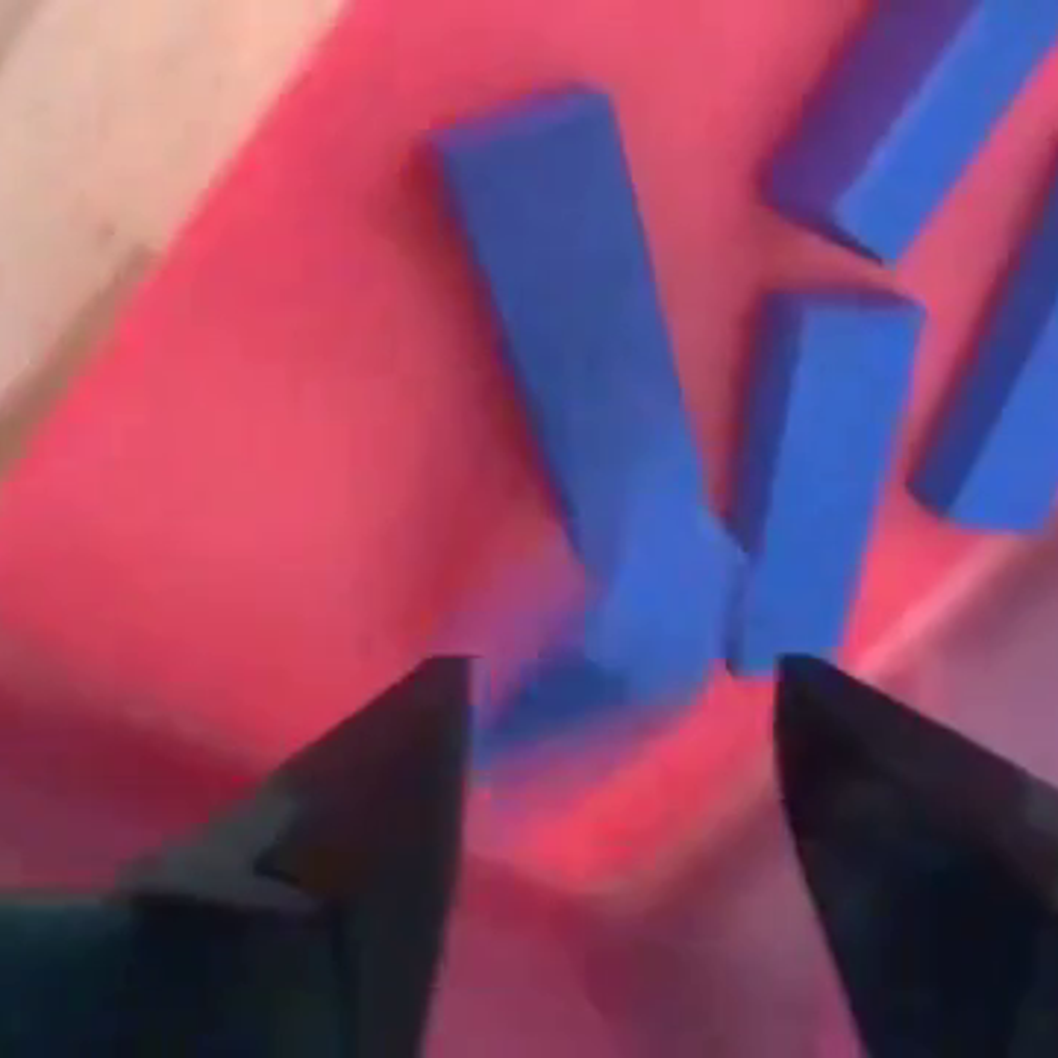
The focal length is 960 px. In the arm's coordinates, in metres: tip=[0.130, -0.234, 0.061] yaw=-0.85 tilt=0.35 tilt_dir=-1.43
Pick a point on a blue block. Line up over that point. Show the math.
Blue block: at (565, 383)
Going straight down, the gripper lands at: (481, 443)
Offset right in the image ≈ 0.010 m
Offset up in the image ≈ 0.017 m
Image right, in the arm's axes = (cos(yaw), sin(yaw)) = (cos(-0.85), sin(-0.85)) = (0.660, -0.751)
Image up, in the arm's axes = (-sin(yaw), cos(yaw)) = (0.751, 0.660)
Move = offset right × image right + offset up × image up = 0.010 × (0.660, -0.751) + 0.017 × (0.751, 0.660) = (0.019, 0.004) m
Target = tip + move = (0.130, -0.234) + (0.019, 0.004) = (0.149, -0.230) m
Distance to move = √(0.019² + 0.004²) = 0.019 m
Lined up before moving (within 0.02 m)? 0.019 < 0.02, so yes
